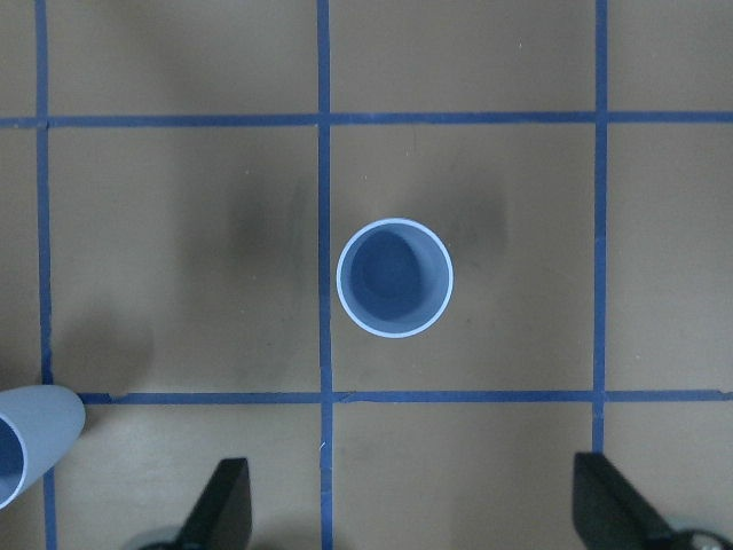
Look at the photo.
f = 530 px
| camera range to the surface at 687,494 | 18 in |
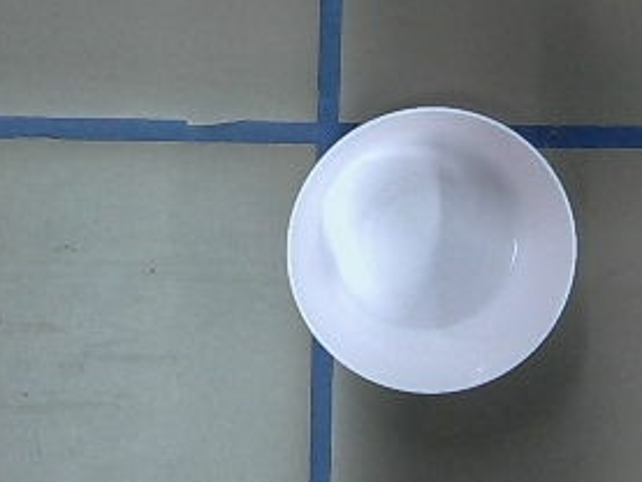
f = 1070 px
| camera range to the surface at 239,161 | 19 in |
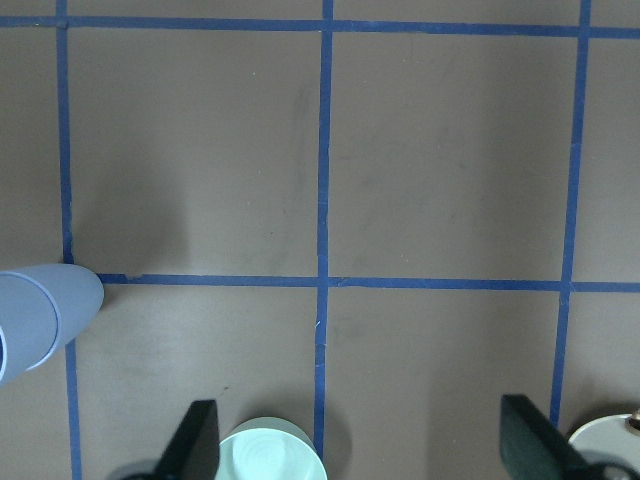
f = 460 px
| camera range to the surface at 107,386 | 18 in |
